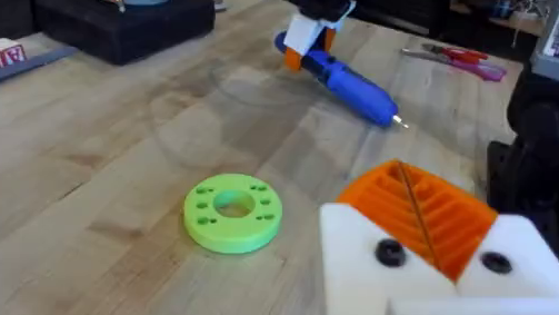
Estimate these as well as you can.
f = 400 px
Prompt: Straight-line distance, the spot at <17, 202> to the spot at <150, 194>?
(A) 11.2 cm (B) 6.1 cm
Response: A

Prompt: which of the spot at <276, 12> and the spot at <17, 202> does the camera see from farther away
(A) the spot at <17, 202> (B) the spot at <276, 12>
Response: B

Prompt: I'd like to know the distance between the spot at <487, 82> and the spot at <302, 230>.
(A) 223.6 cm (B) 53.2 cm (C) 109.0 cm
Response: B

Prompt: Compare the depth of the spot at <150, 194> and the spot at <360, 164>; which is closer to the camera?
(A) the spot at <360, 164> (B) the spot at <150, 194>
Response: B

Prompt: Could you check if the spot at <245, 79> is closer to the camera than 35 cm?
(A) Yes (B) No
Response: B

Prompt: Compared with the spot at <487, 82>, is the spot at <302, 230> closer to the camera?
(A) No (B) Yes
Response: B

